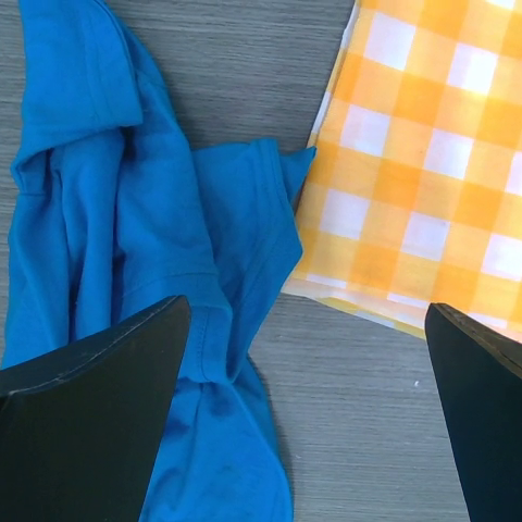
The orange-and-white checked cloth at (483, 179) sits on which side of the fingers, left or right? Right.
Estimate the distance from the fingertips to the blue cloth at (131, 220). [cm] 10.8 cm.
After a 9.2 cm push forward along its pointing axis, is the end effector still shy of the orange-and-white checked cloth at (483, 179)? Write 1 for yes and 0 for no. 1
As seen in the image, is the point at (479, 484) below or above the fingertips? Below.
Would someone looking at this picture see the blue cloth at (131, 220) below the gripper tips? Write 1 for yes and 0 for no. 0.
